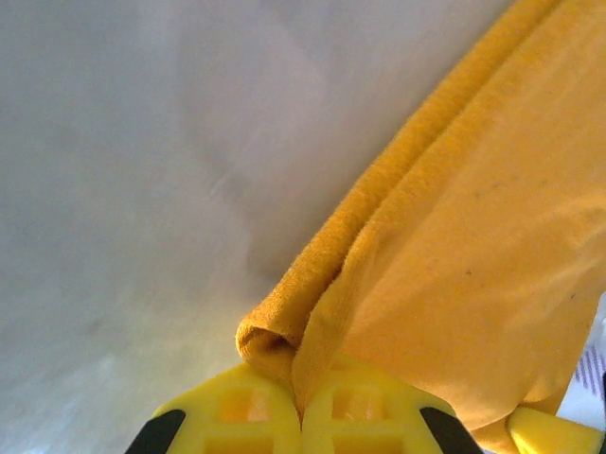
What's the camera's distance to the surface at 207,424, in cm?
6
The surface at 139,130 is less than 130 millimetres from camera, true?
Yes
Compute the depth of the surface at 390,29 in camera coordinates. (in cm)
6
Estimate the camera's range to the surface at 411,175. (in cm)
8
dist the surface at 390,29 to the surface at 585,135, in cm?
9
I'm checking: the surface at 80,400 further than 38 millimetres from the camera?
Yes
